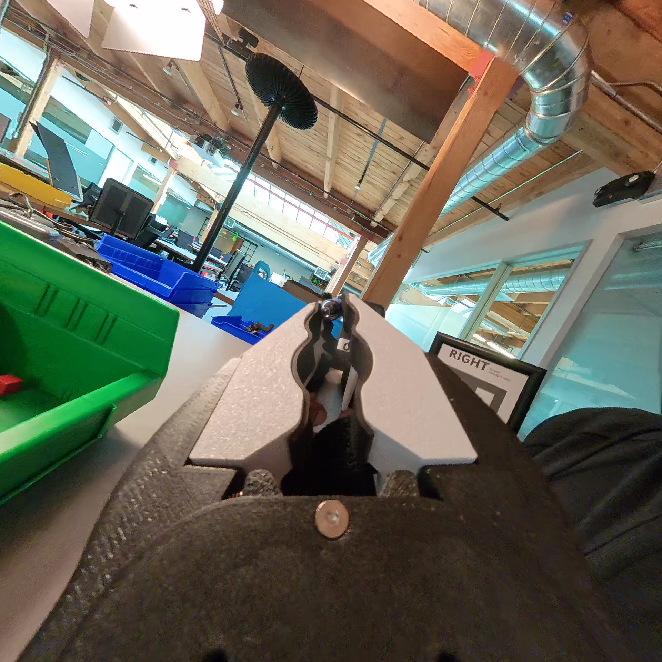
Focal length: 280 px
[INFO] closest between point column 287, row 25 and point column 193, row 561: point column 193, row 561
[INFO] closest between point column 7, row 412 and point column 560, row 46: point column 7, row 412
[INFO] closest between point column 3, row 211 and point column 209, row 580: point column 209, row 580
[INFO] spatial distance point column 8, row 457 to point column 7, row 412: 11 cm
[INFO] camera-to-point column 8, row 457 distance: 11 cm
